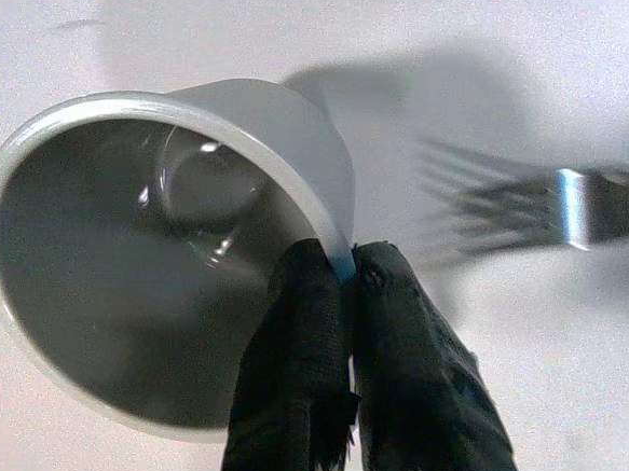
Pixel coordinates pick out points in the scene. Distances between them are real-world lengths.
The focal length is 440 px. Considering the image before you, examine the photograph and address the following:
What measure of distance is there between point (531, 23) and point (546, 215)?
65mm

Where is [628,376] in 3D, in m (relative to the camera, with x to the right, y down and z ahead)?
(0.111, 0.050, 0.157)

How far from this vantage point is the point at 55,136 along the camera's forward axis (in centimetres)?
8.1

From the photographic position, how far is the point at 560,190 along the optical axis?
15.0cm

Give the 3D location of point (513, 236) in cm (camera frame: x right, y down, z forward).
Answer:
(7.1, 0.0, 15.8)

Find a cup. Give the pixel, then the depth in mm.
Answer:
(173, 280), 153 mm

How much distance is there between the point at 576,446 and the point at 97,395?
0.168 meters

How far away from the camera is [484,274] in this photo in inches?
6.49

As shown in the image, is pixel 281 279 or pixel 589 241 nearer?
pixel 281 279

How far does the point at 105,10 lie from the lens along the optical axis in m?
0.204

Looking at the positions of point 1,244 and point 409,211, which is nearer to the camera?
point 1,244

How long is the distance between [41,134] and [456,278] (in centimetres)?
14.2

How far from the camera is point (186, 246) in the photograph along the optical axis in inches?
6.54

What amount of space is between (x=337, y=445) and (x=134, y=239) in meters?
0.109

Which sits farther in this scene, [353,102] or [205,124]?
[353,102]

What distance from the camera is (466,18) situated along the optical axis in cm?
15.0

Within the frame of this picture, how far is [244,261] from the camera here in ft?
0.547

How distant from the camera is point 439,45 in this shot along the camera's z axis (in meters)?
0.154
